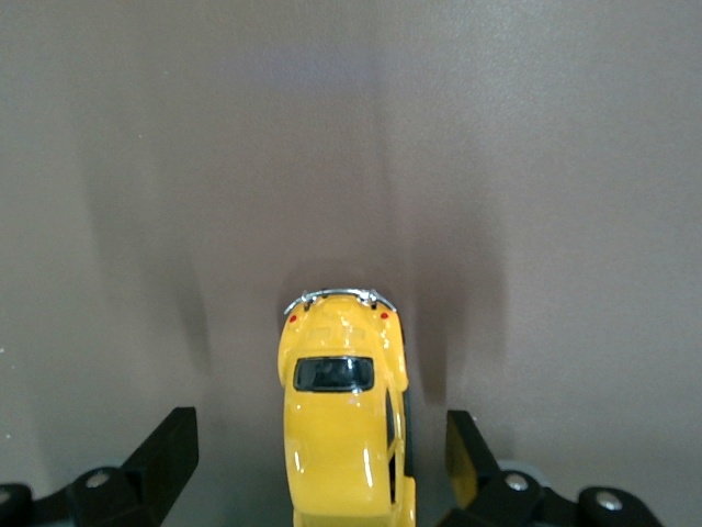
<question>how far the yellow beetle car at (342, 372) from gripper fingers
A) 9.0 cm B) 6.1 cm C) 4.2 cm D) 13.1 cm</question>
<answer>C)</answer>
